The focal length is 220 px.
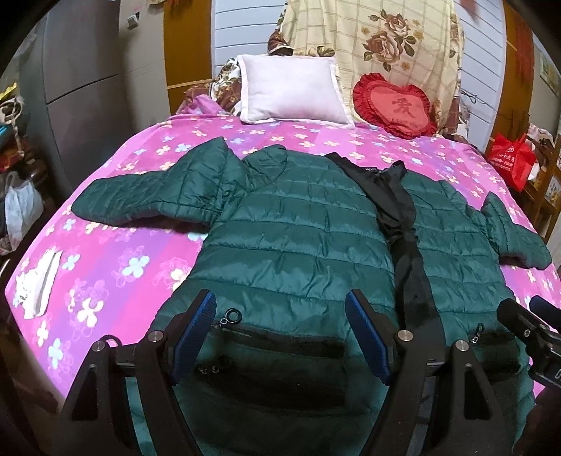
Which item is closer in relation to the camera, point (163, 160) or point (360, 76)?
point (163, 160)

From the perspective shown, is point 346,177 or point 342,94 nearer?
point 346,177

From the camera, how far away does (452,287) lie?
0.614ft

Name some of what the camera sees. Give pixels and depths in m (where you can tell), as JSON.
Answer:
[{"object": "pink flowered bed", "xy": [115, 253], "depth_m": 0.244}, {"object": "white cloth", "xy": [36, 284]}, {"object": "red heart cushion", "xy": [396, 105], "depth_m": 0.759}, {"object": "grey cabinet", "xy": [80, 88]}, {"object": "dark green quilted jacket", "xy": [297, 239], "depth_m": 0.233}, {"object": "white pillow", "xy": [294, 95], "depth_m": 0.640}]

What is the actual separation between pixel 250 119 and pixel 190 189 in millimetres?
500

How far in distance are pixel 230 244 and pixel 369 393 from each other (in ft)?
0.629

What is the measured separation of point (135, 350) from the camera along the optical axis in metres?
0.059

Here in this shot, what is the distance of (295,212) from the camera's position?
267 millimetres

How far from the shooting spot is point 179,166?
0.283m

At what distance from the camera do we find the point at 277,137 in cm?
54.4

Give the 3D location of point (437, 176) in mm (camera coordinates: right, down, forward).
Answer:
(426, -159, 456)

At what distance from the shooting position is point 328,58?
69.3cm

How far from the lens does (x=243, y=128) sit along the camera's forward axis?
1.965 ft

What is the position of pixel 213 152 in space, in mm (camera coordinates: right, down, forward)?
(-101, -126, 297)

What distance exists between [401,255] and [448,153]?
78.7 centimetres

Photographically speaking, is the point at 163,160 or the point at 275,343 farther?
the point at 163,160

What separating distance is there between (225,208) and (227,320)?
0.144 metres

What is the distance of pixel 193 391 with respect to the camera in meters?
0.118
